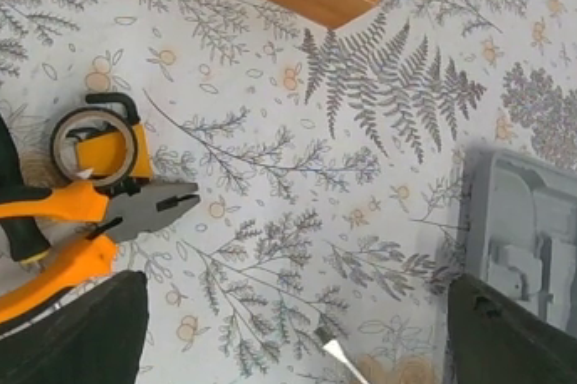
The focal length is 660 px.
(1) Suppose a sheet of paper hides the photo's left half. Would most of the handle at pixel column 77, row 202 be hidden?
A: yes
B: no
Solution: A
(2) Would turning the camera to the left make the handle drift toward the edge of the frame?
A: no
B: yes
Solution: A
